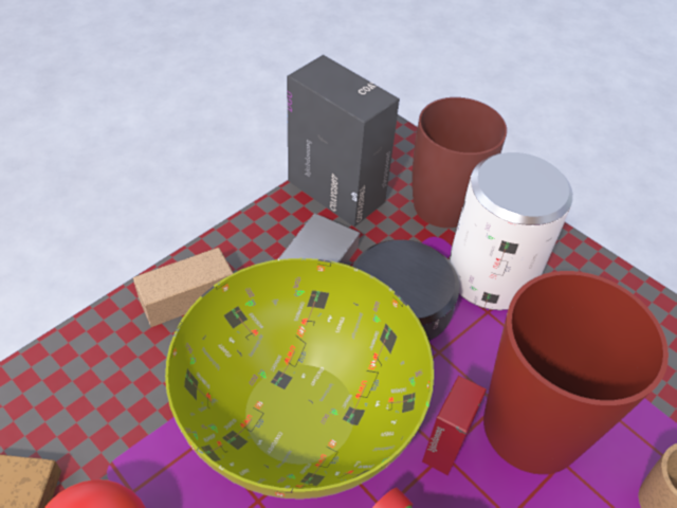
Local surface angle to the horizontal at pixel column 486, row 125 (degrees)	89 deg
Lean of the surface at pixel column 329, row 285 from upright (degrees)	20 deg
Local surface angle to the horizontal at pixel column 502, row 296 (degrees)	90 deg
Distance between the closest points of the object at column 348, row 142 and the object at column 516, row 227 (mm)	83 mm
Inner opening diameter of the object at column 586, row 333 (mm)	88 mm
